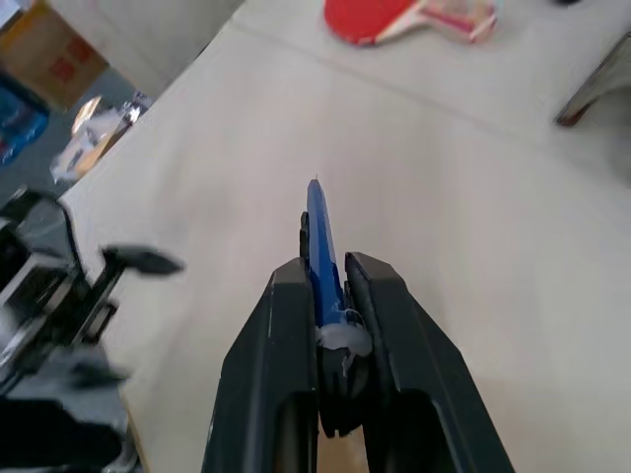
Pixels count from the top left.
Q1. Is the spot at pixel 328,343 nearer the camera than the spot at pixel 509,46, or is it the reverse?
A1. The spot at pixel 328,343.

Q2. Which one is more in the foreground, the spot at pixel 312,329 or the spot at pixel 85,340?
A2. The spot at pixel 312,329 is closer.

Q3. So how far away from us is the spot at pixel 446,114 in this picture?
A3. Looks like 33.6 cm.

Q4. Taking depth into account, what's the distance between the spot at pixel 312,329 and the spot at pixel 328,343?
A4. 0.4 cm or so.

Q5. How much distance separates the camera from the spot at pixel 155,455?
A5. Approximately 33.7 cm.

Q6. Taking depth into account, what's the distance between the spot at pixel 20,341 and the spot at pixel 155,455?
A6. Roughly 19.0 cm in a straight line.

